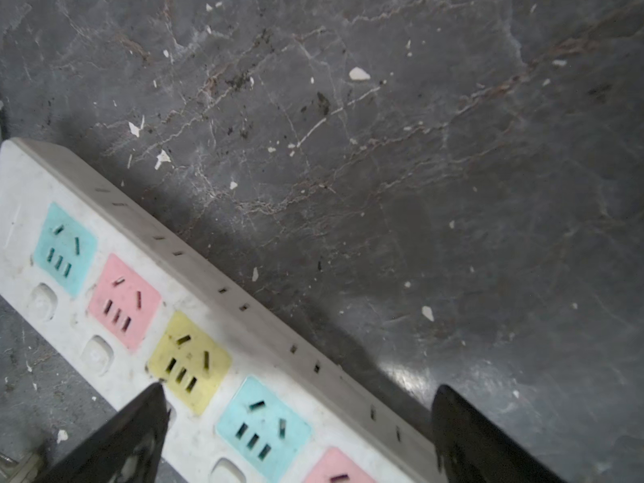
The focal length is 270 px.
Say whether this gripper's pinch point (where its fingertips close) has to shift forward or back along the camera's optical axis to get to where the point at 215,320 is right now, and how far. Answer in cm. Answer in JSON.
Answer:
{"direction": "forward", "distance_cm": 1.8}

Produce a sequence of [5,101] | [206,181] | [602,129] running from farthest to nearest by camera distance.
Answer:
1. [5,101]
2. [206,181]
3. [602,129]

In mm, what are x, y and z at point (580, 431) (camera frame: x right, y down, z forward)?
(105, 73, 119)

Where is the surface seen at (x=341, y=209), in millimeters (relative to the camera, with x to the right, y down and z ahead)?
(8, -14, 129)

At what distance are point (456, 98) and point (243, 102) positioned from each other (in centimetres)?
9.7

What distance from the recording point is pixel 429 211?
12.2cm

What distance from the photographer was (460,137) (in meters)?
0.12

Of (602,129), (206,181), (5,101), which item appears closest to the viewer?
(602,129)

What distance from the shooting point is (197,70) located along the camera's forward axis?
13.6cm

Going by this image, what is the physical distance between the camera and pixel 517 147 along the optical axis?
4.51 inches

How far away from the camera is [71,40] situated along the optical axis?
0.15 m

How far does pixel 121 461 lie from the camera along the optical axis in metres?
0.07

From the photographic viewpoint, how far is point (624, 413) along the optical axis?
11.6cm

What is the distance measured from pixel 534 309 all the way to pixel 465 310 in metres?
0.03

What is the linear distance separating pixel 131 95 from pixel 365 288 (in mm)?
161

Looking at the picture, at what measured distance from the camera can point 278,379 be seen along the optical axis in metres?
0.11

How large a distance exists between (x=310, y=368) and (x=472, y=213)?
3.64 inches

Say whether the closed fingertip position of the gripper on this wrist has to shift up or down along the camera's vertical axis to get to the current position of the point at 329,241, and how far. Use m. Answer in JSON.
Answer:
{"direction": "up", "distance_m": 0.051}

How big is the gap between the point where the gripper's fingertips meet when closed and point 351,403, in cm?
2.9

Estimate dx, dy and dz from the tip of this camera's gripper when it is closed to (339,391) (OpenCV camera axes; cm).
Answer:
(1.3, 0.9, 2.1)

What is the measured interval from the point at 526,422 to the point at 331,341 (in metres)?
0.09

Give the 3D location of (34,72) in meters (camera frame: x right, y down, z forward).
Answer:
(-0.180, -0.099, 0.156)

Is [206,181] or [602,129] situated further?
[206,181]

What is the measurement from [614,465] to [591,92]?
0.449 ft

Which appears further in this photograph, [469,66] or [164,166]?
[164,166]

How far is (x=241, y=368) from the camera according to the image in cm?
11.2

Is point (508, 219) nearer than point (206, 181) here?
Yes
